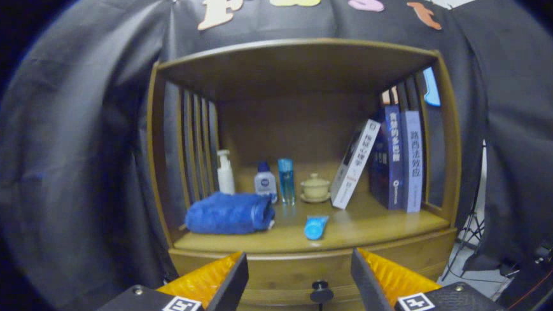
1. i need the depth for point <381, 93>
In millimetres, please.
592
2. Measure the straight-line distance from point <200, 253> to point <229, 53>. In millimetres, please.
417
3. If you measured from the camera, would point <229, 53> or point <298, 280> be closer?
point <298, 280>
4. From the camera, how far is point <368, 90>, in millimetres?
599
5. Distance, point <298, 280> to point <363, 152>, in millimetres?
349
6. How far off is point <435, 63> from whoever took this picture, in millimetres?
311
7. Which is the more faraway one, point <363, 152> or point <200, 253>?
point <363, 152>
